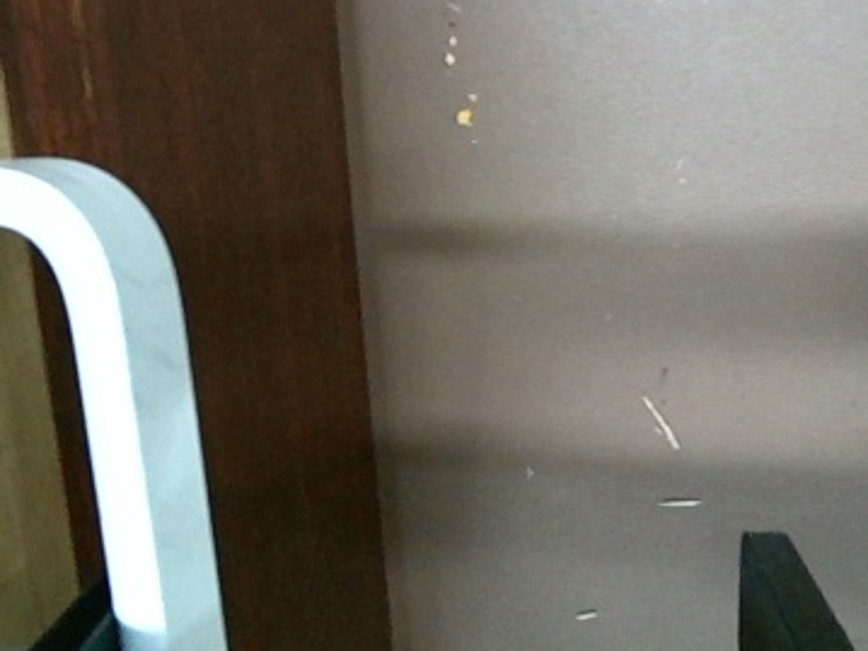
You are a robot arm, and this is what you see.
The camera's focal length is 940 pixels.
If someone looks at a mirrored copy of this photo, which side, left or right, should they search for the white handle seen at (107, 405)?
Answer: Right.
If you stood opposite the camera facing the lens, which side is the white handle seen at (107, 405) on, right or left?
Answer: Right.
